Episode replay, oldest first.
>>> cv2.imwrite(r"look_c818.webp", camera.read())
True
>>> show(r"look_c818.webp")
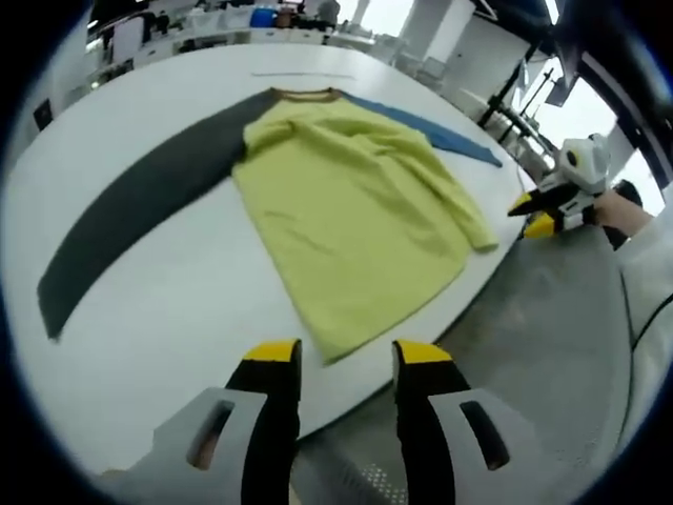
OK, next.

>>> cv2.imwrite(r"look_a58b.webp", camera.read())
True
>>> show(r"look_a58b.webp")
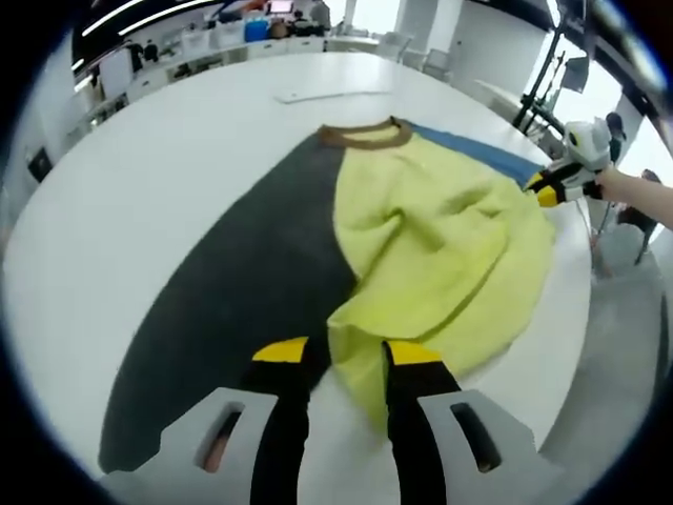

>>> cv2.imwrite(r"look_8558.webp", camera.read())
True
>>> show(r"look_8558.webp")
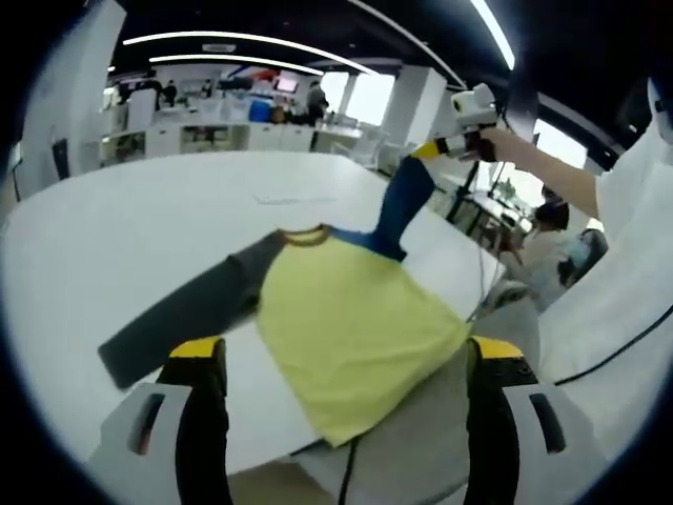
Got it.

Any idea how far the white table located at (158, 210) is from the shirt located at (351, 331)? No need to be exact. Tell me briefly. Approximately 23 in.
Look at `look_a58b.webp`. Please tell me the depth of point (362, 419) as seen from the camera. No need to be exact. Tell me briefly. Looks like 4 in.
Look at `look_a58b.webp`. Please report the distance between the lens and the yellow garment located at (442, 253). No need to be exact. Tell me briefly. I'd estimate 7 in.
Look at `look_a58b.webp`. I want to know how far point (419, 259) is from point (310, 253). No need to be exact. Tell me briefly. My estimate is 3 in.
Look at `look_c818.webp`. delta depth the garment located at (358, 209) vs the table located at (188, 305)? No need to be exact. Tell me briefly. Roughly 3 in farther from the camera.
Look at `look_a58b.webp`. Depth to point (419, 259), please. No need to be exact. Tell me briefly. Somewhere near 7 in.
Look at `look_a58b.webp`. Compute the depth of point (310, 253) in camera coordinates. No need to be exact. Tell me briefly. 6 in from the camera.
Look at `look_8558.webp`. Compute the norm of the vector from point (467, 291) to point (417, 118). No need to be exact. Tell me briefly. roughly 172 in
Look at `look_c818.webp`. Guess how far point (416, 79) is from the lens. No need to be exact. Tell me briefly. The depth is 105 in.
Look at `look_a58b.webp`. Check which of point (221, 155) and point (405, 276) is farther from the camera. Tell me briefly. The more distant is point (221, 155).
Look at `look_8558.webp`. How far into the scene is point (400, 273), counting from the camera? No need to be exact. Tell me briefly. Its depth is about 20 in.
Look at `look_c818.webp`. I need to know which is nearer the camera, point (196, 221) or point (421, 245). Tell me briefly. The nearer one is point (196, 221).
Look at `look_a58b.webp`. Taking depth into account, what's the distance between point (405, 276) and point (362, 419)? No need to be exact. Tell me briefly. approx 4 in
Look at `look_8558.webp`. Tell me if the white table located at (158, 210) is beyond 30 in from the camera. No
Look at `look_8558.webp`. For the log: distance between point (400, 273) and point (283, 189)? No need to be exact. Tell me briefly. It comes to 19 in.
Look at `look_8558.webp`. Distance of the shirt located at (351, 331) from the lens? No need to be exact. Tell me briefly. Its depth is about 14 in.
